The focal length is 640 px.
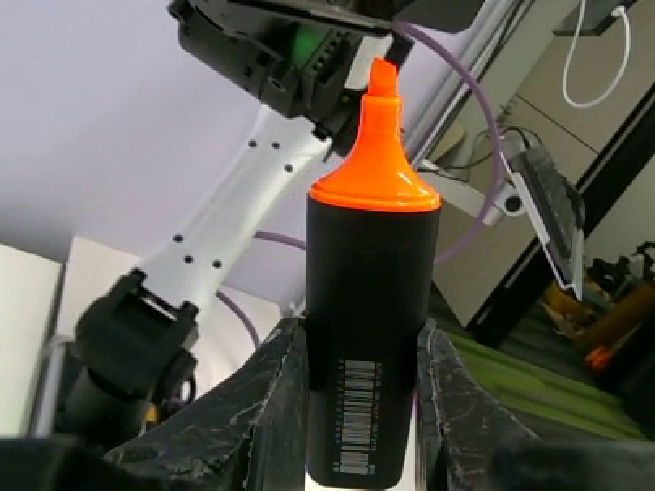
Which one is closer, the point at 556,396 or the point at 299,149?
the point at 299,149

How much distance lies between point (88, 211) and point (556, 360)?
376.4cm

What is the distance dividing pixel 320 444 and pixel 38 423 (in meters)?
0.452

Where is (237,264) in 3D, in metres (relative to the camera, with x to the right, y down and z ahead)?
(-0.115, 0.026, 0.842)

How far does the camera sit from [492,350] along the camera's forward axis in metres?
3.549

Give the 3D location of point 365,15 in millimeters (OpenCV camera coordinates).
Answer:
(11, -62, 174)

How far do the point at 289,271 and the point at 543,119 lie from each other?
3.222m

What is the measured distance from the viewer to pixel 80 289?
69.6 cm

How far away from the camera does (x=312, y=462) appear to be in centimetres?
14.9

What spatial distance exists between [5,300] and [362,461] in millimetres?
585

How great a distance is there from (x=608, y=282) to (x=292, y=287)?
12.353 ft

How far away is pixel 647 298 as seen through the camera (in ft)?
13.010

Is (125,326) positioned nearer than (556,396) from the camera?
Yes

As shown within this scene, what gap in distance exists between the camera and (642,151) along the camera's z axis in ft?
10.677

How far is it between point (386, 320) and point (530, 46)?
13.402ft

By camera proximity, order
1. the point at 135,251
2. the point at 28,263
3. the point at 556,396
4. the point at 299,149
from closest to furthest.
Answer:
the point at 299,149, the point at 28,263, the point at 135,251, the point at 556,396

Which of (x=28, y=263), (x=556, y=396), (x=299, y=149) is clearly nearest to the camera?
(x=299, y=149)

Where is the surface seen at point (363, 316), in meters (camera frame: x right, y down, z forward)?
(0.008, 0.015, 0.134)

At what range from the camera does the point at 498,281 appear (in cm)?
358.1

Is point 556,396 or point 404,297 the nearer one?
point 404,297

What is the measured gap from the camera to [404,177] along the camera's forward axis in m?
0.128

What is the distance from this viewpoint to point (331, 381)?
14.2cm

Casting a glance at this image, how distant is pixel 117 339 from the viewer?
47.9 centimetres
